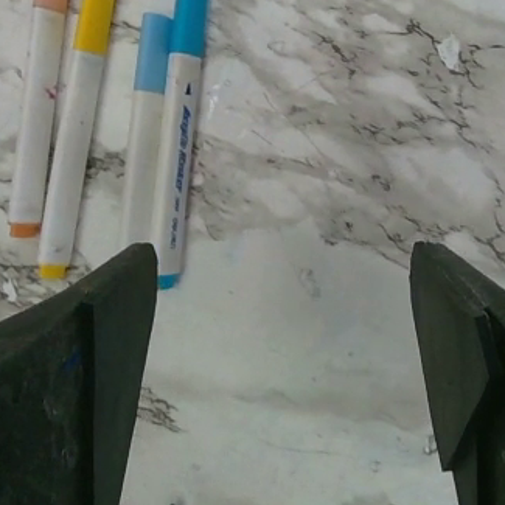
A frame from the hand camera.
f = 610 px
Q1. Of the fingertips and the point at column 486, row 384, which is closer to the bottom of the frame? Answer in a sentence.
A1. The point at column 486, row 384 is nearer the bottom of the frame than the fingertips.

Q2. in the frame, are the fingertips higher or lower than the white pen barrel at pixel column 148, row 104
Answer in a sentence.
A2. The fingertips are lower in the frame.

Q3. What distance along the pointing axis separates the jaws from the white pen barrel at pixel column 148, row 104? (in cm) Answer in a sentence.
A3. Measured along the approach axis, the fingertips are short of the white pen barrel at pixel column 148, row 104 by 9.3 cm.

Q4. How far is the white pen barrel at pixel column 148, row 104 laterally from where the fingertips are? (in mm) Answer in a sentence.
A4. The lateral shift required before the jaws line up with the white pen barrel at pixel column 148, row 104 is 55 mm left.

